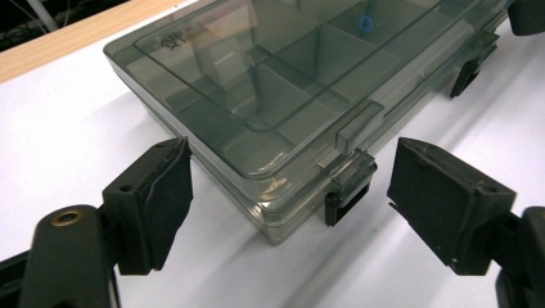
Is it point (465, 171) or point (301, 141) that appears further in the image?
point (301, 141)

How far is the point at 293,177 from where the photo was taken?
0.322 ft

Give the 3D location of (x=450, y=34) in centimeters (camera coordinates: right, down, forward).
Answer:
(8.7, -5.9, 13.6)

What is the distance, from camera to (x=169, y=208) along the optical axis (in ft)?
0.268

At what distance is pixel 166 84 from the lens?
0.439ft

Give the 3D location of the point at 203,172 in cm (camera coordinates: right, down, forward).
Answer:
(-3.8, 1.0, 15.4)

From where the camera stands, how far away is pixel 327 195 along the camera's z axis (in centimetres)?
11.3

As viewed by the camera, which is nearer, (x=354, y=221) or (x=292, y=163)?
(x=292, y=163)

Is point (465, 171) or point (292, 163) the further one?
point (292, 163)

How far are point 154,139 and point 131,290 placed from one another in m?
0.085

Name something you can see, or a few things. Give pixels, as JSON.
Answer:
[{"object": "small blue ring", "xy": [365, 23]}]

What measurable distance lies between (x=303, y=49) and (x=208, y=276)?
126 millimetres

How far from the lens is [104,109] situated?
18.8 centimetres

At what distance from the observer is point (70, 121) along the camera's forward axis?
0.603 feet

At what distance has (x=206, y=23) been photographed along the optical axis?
0.555 ft

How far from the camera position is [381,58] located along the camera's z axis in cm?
13.3

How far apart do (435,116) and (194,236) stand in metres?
0.153

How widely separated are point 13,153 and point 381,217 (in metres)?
0.216
